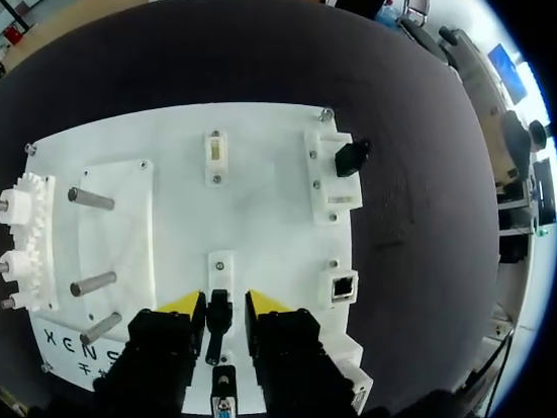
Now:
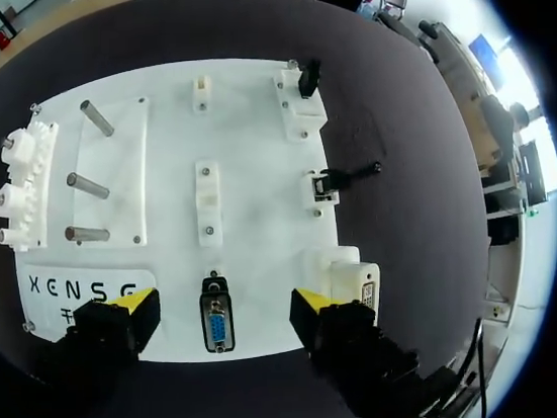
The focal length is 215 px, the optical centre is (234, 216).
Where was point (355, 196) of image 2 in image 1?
[374, 276]
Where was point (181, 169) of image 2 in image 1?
[193, 258]
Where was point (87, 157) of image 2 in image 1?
[88, 233]
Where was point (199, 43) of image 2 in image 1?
[213, 73]
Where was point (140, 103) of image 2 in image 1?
[142, 169]
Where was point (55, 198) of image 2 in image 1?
[61, 264]
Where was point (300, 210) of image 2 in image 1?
[316, 301]
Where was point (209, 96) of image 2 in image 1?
[225, 165]
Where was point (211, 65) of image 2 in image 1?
[230, 111]
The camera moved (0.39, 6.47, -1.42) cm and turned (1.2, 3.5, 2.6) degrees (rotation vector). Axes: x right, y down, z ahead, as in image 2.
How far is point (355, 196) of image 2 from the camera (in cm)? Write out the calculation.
Match in image 1: (374, 276)
Lens distortion: too large to triangulate
Estimated depth ≈ 16.4 cm
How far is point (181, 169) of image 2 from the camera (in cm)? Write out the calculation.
Match in image 1: (193, 258)
Lens distortion: small
Without the rotation = (193, 258) rotated by (-1.2, -3.5, -2.6) degrees = (181, 265)
Shift in y = 265 - 169 = 96 px
Pixels from centre = 265 - 216 = 49 px
Depth = (focal length * move down - pixels from centre * move ahead) / shift = (215 * 6.47 - 49 * (-1.42)) / 96 = (1391.05 - (-69.58)) / 96 = 1460.63 / 96 = 15.2 cm
